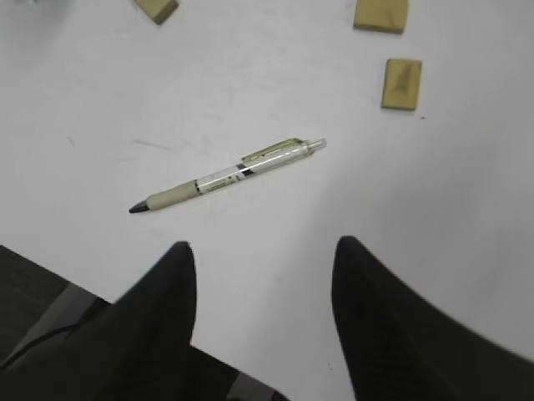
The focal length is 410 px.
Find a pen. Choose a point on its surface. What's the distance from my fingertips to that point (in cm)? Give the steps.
Where the fingertips would meet: at (264, 271), depth ≈ 12.1 cm
Pen: at (227, 175), depth ≈ 28.0 cm
Ahead = object depth - fingertip depth = 28.0 - 12.1 = 15.9 cm
Right of the fingertips ≈ -2.7 cm
Down from the fingertips ≈ -3.2 cm
Total distance = sqrt(ahead^2 + right^2 + down^2) = sqrt(15.9^2 + (-2.7)^2 + (-3.2)^2) = 16.4 cm
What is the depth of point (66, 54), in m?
0.286
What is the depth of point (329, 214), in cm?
28.1
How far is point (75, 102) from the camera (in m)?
0.288
